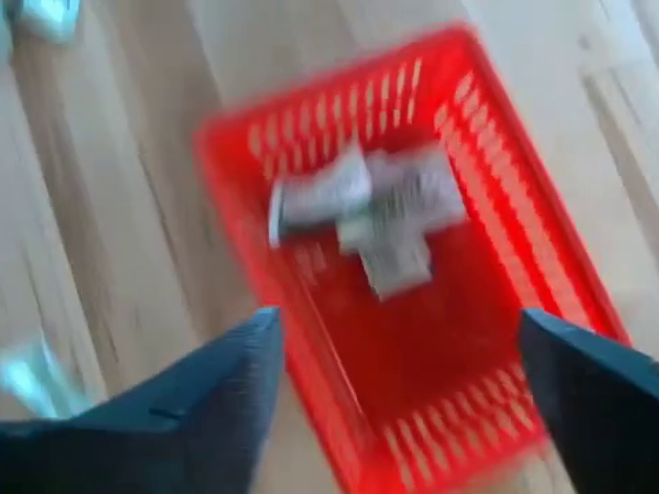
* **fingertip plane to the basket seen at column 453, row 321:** 0.088 m
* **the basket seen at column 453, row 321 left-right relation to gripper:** right
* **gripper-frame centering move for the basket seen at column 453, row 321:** right by 0.033 m, then down by 0.050 m
